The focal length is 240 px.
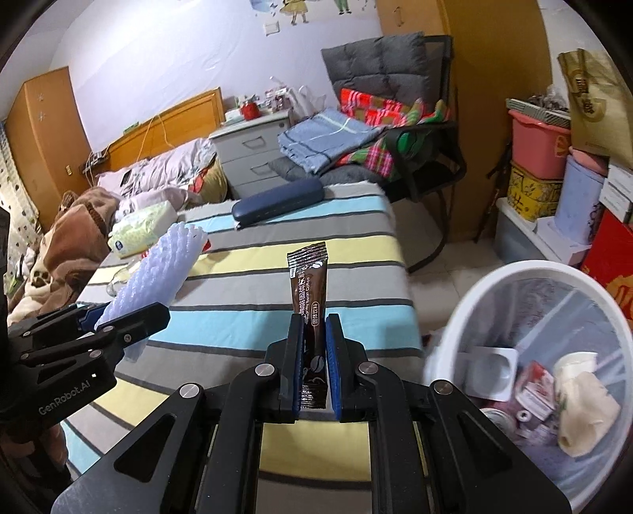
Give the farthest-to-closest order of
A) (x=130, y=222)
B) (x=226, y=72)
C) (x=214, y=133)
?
(x=226, y=72) > (x=214, y=133) > (x=130, y=222)

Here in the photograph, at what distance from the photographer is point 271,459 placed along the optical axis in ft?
0.411

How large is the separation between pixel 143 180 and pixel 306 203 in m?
1.279

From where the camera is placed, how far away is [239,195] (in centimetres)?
119.1

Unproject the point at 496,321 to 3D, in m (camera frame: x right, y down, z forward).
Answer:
(0.196, 0.063, 0.196)

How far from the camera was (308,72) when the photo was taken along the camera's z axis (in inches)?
43.71

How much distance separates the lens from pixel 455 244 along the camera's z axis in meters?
0.935

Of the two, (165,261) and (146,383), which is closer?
(165,261)

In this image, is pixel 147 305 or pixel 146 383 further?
pixel 146 383

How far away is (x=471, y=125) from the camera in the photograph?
603mm

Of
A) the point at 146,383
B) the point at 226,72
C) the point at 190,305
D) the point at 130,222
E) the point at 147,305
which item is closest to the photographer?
the point at 147,305

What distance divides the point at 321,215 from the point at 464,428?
0.315 metres

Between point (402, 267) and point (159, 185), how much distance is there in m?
1.276

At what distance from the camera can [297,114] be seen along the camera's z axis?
1.117 meters

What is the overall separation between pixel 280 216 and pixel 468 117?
0.752 meters

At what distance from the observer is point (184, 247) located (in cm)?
15.7

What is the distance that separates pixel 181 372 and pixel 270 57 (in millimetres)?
1577

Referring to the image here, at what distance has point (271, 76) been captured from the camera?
1.130 metres

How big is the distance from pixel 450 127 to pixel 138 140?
1.858 meters

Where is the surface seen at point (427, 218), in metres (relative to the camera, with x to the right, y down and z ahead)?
(0.578, -0.215, 1.095)

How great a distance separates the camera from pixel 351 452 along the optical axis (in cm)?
12.2

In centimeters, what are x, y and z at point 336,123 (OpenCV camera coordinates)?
(8.8, -47.3, 73.2)

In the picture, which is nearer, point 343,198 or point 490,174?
point 343,198
